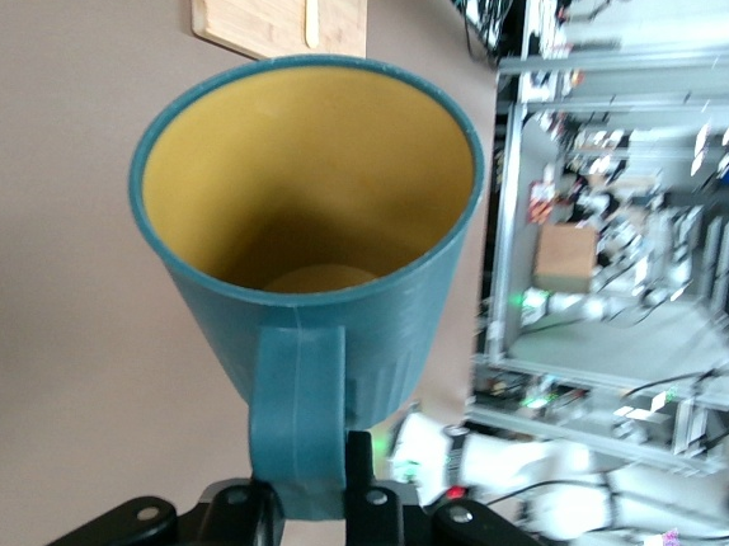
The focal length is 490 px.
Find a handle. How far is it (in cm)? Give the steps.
Position in the image: (299, 426)
Edges: (249, 422), (344, 422)
Span in the image = 344 - 249 = 95 px
True span ≈ 1.8 cm
Depth = focal length · true span / span in the image = 490 · 1.8 / 95 = 9.3 cm
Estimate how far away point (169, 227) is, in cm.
12.1
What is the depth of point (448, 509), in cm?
11.1
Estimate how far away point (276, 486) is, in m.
0.111
